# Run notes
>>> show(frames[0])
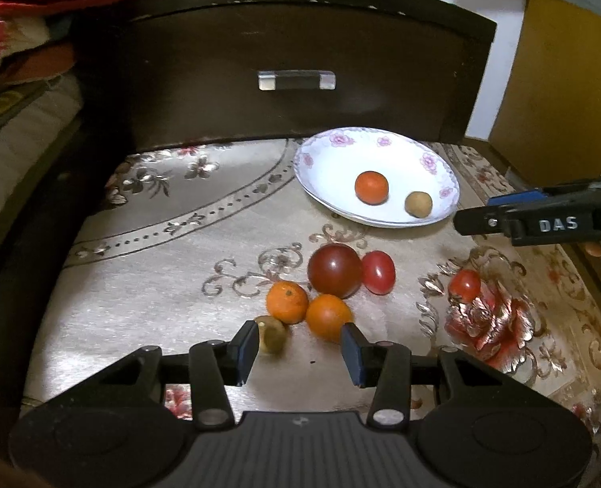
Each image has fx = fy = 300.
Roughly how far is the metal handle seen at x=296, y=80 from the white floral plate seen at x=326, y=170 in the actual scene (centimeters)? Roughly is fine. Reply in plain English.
distance from the metal handle seen at x=296, y=80 to the white floral plate seen at x=326, y=170 is roughly 12 centimeters
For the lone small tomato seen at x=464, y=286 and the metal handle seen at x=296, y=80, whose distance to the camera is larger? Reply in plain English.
Of the lone small tomato seen at x=464, y=286 and the metal handle seen at x=296, y=80, the one farther from the camera is the metal handle.
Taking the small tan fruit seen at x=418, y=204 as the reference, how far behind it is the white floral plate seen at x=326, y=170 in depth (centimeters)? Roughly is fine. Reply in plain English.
In this image, the white floral plate seen at x=326, y=170 is behind the small tan fruit seen at x=418, y=204 by roughly 6 centimeters.
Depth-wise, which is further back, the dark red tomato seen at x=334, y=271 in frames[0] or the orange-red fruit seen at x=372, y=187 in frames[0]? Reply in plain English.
Checking the dark red tomato seen at x=334, y=271 in frames[0] against the orange-red fruit seen at x=372, y=187 in frames[0], the farther from the camera turns out to be the orange-red fruit.
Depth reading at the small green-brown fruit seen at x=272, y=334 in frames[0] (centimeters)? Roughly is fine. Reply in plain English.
Measured from the camera, the small green-brown fruit seen at x=272, y=334 in frames[0] is 19 centimeters away.
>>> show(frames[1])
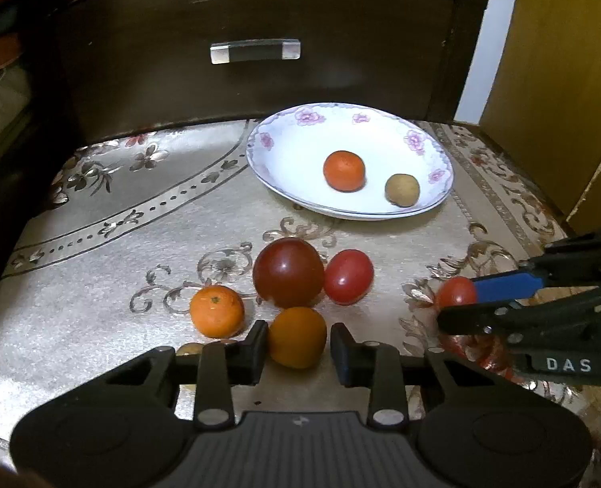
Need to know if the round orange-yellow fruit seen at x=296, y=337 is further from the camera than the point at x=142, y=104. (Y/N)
N
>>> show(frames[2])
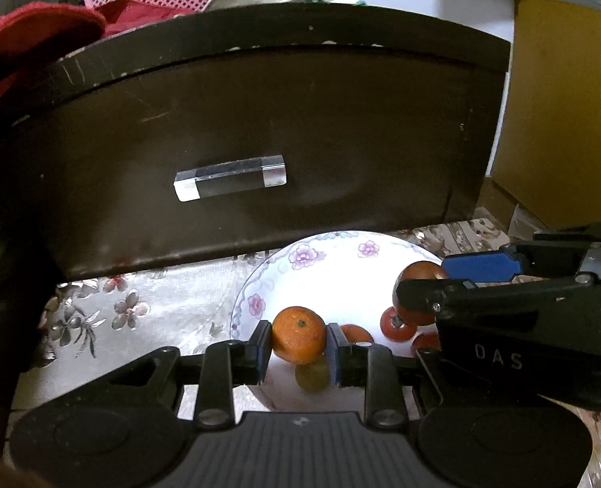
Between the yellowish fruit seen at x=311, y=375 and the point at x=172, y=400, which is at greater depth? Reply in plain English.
Comparing how far the yellowish fruit seen at x=311, y=375 and the point at x=172, y=400 are from the camera, the farther is the yellowish fruit seen at x=311, y=375.
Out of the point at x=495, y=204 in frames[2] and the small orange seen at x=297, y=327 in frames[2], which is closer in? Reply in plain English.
Measured from the camera, the closer of the point at x=495, y=204 in frames[2] and the small orange seen at x=297, y=327 in frames[2] is the small orange seen at x=297, y=327 in frames[2].
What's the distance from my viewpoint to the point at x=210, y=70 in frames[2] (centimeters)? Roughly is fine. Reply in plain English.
The camera sees the point at x=210, y=70 in frames[2] at a depth of 18 centimeters.
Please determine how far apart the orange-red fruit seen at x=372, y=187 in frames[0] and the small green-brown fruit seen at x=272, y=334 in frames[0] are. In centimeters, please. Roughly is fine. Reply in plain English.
The vector from the orange-red fruit seen at x=372, y=187 in frames[0] to the small green-brown fruit seen at x=272, y=334 in frames[0] has a length of 18 centimeters.
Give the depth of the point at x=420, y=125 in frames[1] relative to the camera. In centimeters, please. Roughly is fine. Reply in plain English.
Relative to the camera, the point at x=420, y=125 in frames[1] sits at a depth of 34 centimeters.
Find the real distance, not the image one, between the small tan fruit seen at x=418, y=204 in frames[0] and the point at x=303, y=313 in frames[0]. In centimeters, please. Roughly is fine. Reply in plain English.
The small tan fruit seen at x=418, y=204 in frames[0] and the point at x=303, y=313 in frames[0] are 16 centimeters apart.
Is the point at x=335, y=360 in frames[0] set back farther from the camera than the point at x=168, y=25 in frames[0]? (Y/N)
N
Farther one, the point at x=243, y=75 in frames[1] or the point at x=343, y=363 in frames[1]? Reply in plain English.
Of the point at x=243, y=75 in frames[1] and the point at x=343, y=363 in frames[1], the one farther from the camera is the point at x=243, y=75 in frames[1].
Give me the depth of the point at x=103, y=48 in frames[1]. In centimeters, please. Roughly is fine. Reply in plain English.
The camera is separated from the point at x=103, y=48 in frames[1] by 21 centimeters.
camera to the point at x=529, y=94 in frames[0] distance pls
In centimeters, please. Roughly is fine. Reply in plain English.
The z-distance from the camera to the point at x=529, y=94 in frames[0] is 61 centimeters.
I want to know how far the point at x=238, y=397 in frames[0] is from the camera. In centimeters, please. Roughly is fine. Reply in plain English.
The distance between the lens and the point at x=238, y=397 in frames[0] is 17 centimeters.
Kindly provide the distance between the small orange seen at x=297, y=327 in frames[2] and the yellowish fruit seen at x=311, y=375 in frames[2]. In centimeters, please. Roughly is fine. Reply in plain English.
In the real scene, the small orange seen at x=297, y=327 in frames[2] and the yellowish fruit seen at x=311, y=375 in frames[2] are separated by 6 centimeters, point to point.
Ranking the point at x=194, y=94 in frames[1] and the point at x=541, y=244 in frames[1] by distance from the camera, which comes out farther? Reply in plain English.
From the camera's viewpoint, the farther of the point at x=194, y=94 in frames[1] and the point at x=541, y=244 in frames[1] is the point at x=194, y=94 in frames[1].
